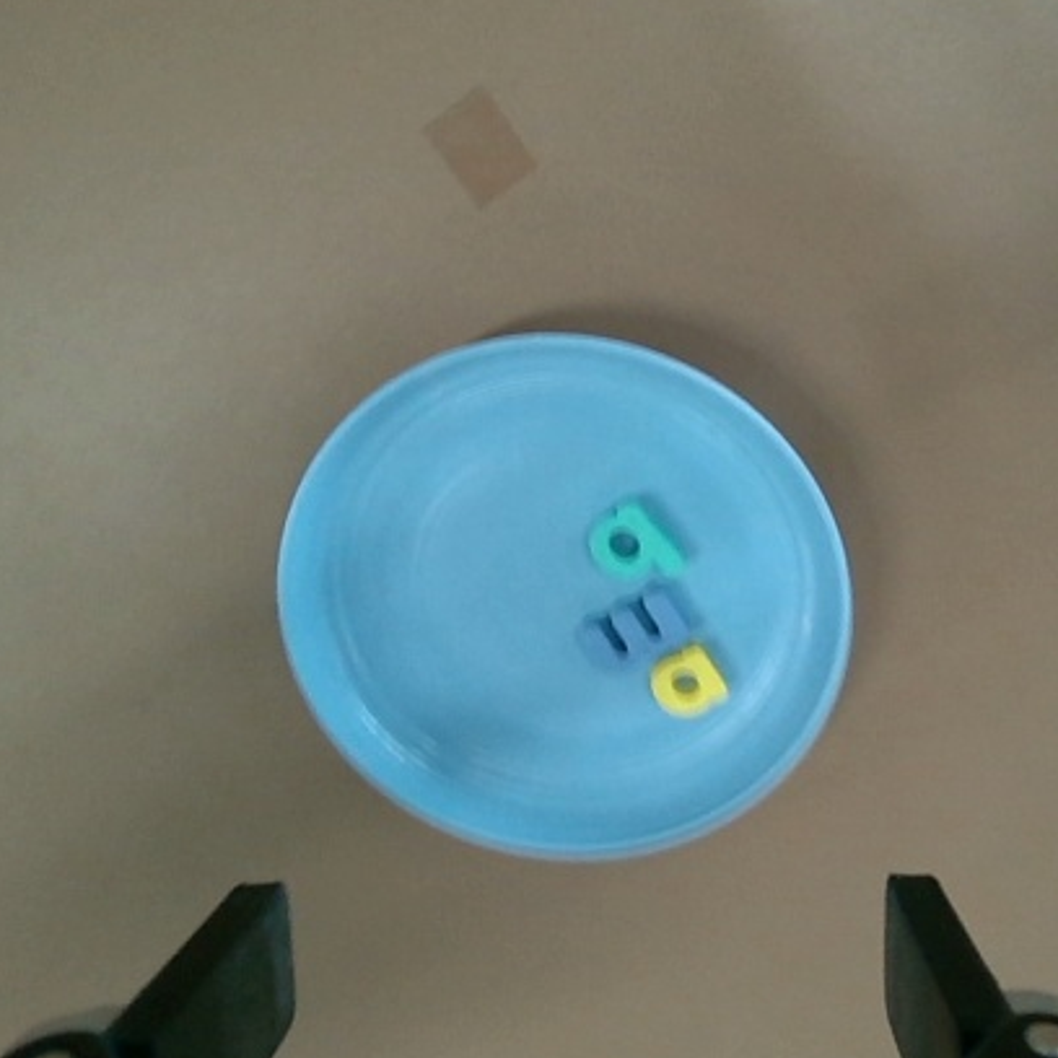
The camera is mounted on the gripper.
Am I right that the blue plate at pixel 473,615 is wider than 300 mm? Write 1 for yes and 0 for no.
0

